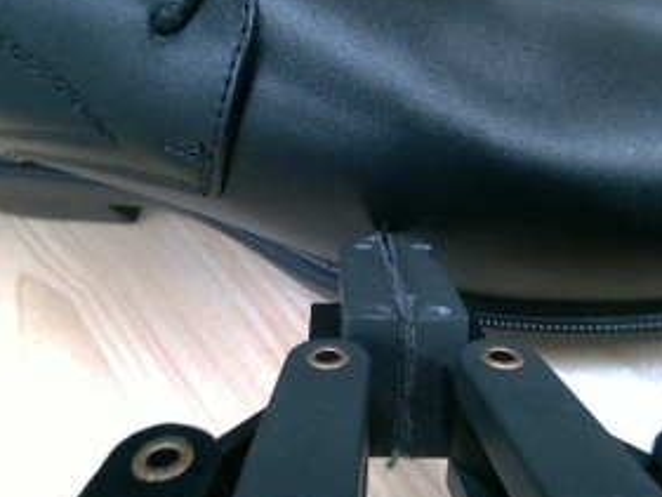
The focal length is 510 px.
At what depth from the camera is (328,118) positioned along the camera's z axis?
0.316 feet

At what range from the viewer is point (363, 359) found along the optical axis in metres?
0.072

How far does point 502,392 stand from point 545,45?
0.219 feet

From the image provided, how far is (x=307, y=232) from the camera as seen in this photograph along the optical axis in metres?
0.121

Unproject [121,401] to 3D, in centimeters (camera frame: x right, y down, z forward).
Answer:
(-6.1, 4.4, 14.8)

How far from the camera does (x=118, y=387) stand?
0.494 ft

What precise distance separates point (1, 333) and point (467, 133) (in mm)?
162

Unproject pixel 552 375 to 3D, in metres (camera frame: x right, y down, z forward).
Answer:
(0.030, 0.017, 0.068)

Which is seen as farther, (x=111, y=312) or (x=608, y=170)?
(x=111, y=312)

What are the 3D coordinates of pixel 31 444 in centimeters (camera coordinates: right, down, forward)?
(-8.7, 5.7, 15.0)

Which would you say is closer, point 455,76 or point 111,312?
point 455,76

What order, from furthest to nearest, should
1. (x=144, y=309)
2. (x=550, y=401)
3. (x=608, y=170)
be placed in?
(x=144, y=309) > (x=608, y=170) > (x=550, y=401)

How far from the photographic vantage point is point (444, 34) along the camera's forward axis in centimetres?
9.7

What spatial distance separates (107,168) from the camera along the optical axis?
124 millimetres

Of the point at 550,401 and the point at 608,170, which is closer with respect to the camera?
the point at 550,401

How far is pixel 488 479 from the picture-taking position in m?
0.070

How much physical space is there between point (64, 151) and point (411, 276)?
0.284 ft

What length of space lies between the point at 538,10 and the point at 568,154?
1.18 inches

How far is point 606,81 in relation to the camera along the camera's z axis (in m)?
0.093

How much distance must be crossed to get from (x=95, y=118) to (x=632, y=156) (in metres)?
0.103

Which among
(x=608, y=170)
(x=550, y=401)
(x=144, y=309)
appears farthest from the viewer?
(x=144, y=309)

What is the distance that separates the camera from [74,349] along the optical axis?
160 mm

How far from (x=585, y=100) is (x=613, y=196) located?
19mm
